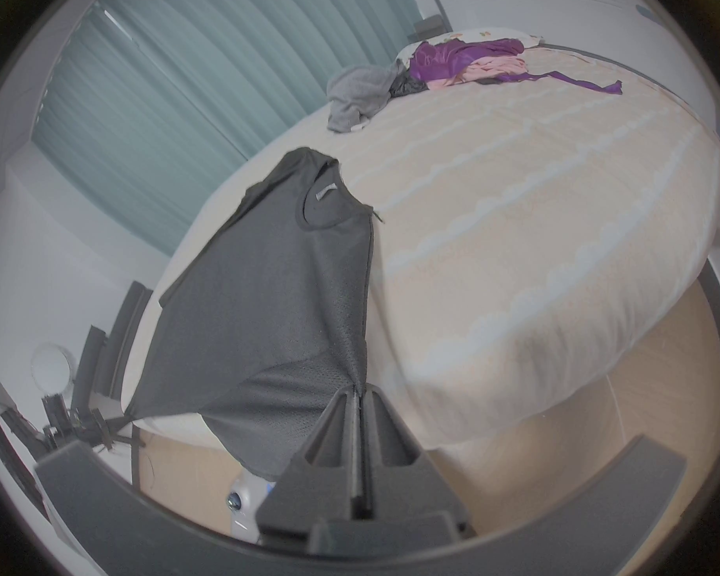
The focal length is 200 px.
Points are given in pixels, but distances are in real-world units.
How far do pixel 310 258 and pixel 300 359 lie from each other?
3.68 inches

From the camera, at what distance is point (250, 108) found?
1026mm

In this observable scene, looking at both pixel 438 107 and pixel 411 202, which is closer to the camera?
pixel 411 202

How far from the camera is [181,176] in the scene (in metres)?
1.255

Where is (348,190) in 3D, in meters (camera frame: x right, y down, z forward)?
(-0.014, -0.119, 0.233)

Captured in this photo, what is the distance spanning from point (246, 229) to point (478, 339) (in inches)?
14.30

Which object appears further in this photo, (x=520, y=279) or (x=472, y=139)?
(x=472, y=139)

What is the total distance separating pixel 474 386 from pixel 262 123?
1.808m

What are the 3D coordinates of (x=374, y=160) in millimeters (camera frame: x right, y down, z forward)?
(21, -176, 252)

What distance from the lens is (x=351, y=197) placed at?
0.216m

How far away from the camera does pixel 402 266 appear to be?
151 millimetres

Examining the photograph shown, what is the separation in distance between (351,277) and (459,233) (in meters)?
0.087

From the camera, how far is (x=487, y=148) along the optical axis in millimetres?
167

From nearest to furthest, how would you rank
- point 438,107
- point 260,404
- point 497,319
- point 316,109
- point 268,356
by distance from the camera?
point 497,319, point 260,404, point 268,356, point 438,107, point 316,109

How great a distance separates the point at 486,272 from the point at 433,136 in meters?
0.215

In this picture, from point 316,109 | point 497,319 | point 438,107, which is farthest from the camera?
point 316,109

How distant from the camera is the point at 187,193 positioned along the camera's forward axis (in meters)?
1.395

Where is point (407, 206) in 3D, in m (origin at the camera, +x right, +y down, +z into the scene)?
(0.045, -0.077, 0.180)

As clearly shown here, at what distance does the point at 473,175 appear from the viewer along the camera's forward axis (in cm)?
16.0

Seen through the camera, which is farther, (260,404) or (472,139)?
(472,139)

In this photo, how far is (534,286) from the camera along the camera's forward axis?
9.9 cm

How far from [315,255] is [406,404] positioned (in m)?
0.142

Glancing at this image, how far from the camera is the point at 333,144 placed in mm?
368
